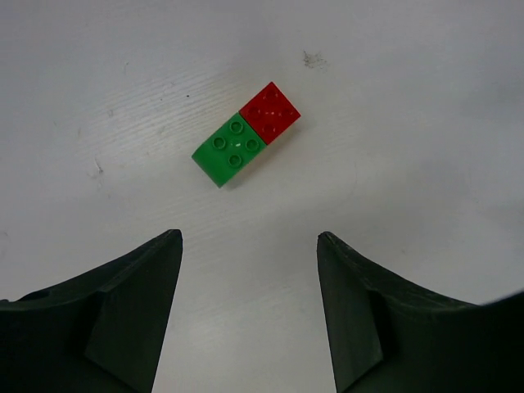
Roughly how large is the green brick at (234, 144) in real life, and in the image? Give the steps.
Physical size ≈ 4.5 cm
Edge pixels: (205, 171), (252, 128)
Size in the image = √((252 - 205)² + (171 - 128)²) = 64 px
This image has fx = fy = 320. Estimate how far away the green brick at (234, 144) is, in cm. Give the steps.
Distance from the camera = focal length · physical size / size in the image = 320 · 4.5 / 64 = 22.5 cm
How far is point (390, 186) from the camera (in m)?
0.27
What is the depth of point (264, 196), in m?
0.26
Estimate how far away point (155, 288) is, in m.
0.12
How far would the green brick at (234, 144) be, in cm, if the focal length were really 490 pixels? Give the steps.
Distance from the camera = focal length · physical size / size in the image = 490 · 4.5 / 64 = 34.5 cm
